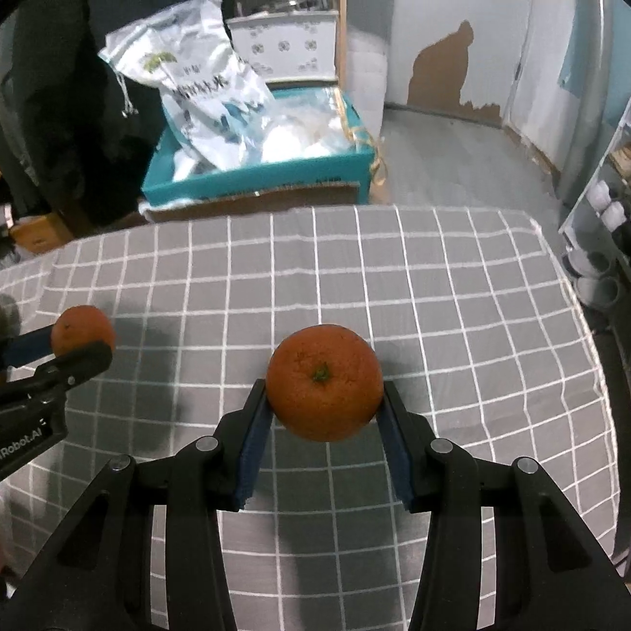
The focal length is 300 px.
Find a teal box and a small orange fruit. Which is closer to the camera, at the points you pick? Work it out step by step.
Teal box: pixel (342, 167), depth ≈ 38.8 cm
Small orange fruit: pixel (324, 375), depth ≈ 9.3 cm
Depths: 9.3 < 38.8
Closer to the camera: small orange fruit
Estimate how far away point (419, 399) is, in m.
0.21
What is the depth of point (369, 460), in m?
0.19
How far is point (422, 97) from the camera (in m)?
1.16
